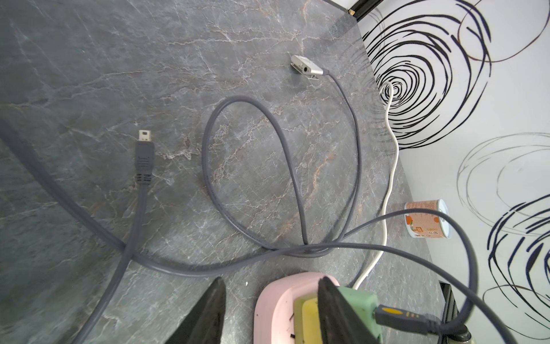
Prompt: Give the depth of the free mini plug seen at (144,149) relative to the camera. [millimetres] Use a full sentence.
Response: The z-distance from the camera to the free mini plug seen at (144,149) is 145 mm.

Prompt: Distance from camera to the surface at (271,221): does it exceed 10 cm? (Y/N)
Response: Y.

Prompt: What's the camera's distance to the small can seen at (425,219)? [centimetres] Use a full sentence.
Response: Relative to the camera, the small can seen at (425,219) sits at a depth of 39.5 cm.

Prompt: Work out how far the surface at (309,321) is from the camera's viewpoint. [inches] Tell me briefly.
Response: The surface at (309,321) is at a depth of 5.9 in.

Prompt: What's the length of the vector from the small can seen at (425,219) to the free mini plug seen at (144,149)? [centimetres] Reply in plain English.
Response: Straight-line distance, the small can seen at (425,219) to the free mini plug seen at (144,149): 49.2 cm.

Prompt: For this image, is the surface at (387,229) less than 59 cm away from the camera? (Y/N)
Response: Y.

